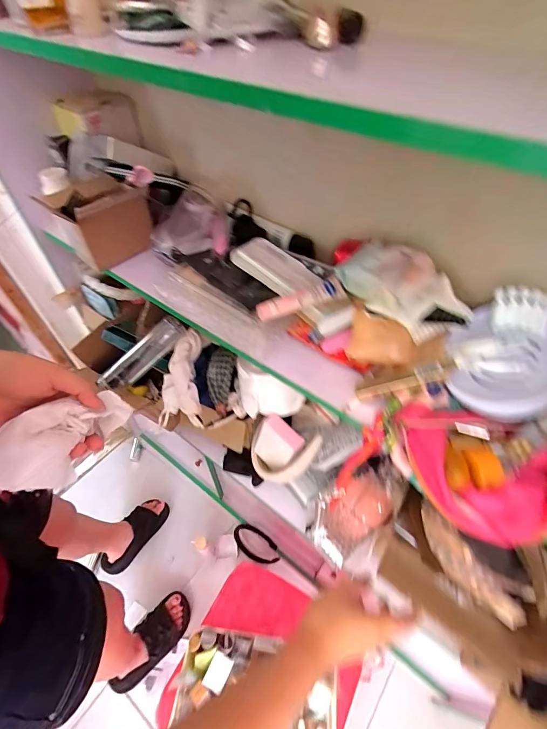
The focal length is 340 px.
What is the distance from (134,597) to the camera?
1.05 meters

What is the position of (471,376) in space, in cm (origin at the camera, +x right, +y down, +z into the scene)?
(23.3, 1.4, 40.4)

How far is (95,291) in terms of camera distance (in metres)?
0.76

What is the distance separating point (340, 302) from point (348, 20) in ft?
0.94

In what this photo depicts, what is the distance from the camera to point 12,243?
2.492 ft

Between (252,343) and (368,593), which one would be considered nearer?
(368,593)

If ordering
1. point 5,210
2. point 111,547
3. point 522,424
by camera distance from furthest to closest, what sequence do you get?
point 111,547
point 5,210
point 522,424

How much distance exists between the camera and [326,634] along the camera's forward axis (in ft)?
1.11

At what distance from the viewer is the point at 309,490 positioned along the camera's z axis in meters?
0.61

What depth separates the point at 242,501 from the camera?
1099 mm

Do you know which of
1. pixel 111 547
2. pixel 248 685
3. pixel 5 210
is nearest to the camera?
pixel 248 685

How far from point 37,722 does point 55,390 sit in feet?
1.42

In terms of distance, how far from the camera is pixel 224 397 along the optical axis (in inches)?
23.76

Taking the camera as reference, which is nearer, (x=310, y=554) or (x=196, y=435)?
(x=196, y=435)

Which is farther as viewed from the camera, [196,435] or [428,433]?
[196,435]

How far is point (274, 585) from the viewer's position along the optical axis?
0.70 meters

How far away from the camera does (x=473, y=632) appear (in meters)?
0.39

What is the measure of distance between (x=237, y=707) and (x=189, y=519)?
1003 mm

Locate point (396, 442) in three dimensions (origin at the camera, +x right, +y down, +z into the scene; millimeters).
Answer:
(140, 89, 391)

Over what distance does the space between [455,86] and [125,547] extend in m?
1.27

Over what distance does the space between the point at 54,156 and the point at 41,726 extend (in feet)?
2.74

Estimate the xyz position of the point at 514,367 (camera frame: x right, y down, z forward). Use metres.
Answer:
(0.270, 0.003, 0.384)

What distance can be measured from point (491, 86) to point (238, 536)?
1.17m
